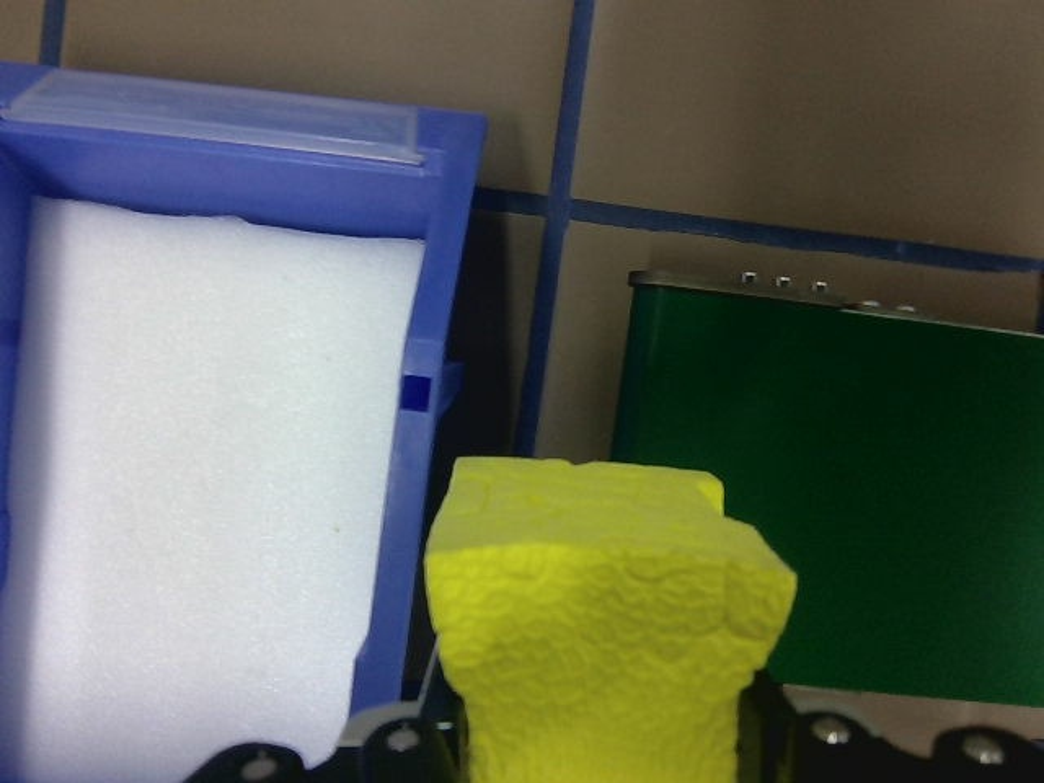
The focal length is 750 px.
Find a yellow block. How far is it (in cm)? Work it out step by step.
Pixel: (604, 637)
Endpoints: (431, 619), (787, 619)
Apparent size = 787 - 431 = 356 px
Real size ≈ 6.1 cm
Distance = focal length · real size / apparent size = 750 · 6.1 / 356 = 12.9 cm
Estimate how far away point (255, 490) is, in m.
0.326
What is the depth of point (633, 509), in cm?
15.0
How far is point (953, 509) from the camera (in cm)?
29.5
